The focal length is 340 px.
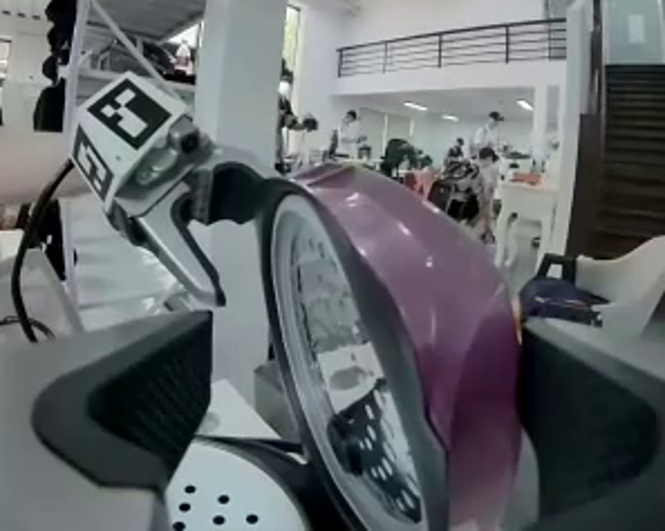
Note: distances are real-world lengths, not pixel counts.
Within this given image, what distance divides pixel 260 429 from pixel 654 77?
19.506ft

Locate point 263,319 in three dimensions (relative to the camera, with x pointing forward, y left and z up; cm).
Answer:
(143.8, 28.4, -22.6)

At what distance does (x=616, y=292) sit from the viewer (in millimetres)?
879

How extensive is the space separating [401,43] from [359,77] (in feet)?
4.220

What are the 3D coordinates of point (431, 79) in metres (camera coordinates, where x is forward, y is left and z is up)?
(5.898, -2.019, 3.701)

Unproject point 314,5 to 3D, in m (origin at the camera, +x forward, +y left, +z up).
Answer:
(6.154, 0.536, 5.851)

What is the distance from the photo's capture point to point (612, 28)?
3665 millimetres

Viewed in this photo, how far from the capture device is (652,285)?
64.9 centimetres

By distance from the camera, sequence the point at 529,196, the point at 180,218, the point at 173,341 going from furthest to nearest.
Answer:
the point at 529,196 → the point at 180,218 → the point at 173,341

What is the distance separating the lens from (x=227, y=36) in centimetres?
91.9

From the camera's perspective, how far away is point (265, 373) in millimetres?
1477

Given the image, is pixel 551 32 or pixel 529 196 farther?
pixel 551 32

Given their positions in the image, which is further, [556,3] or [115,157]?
[556,3]

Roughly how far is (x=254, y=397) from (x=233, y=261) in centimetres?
67.0

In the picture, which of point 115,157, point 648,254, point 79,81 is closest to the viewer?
point 115,157

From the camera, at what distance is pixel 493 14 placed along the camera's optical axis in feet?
15.429

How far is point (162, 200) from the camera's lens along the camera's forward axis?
0.820ft

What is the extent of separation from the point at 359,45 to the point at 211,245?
7.402 m

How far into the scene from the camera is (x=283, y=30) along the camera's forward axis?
1.045 meters

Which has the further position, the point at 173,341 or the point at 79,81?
the point at 79,81

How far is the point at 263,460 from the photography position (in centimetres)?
32.5

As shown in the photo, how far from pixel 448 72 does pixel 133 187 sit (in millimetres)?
6971

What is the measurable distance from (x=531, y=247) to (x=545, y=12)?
460.3cm
